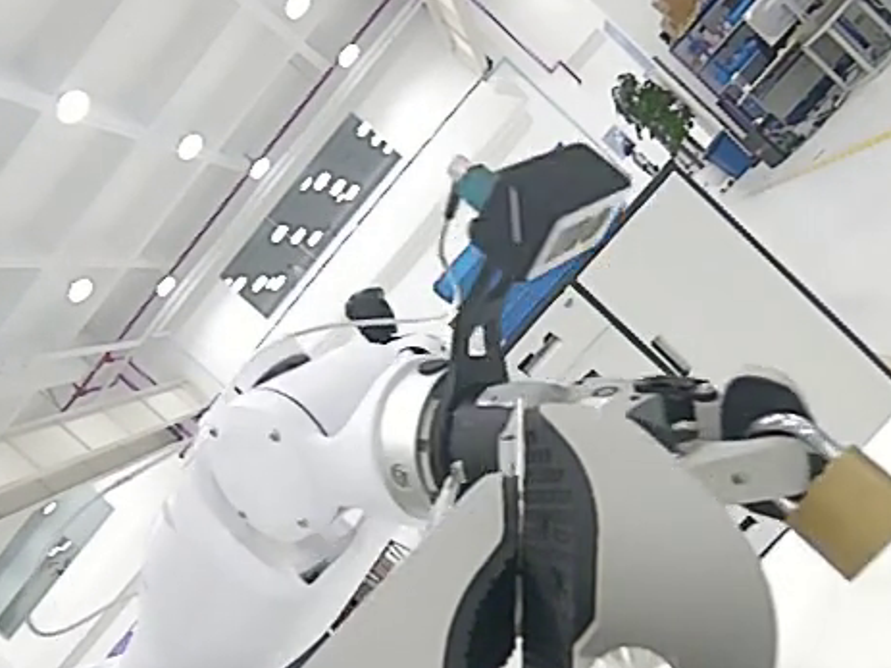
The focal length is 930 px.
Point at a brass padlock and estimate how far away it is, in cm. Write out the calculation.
Position in the image: (870, 505)
Endpoints: (817, 477), (888, 545)
Apparent size = √((888 - 817)² + (545 - 477)²) = 98 px
Physical size ≈ 3.6 cm
Distance = focal length × physical size / apparent size = 930 × 3.6 / 98 = 34.2 cm
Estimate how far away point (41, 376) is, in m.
7.377
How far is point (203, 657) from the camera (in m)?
0.534
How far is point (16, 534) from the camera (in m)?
7.240
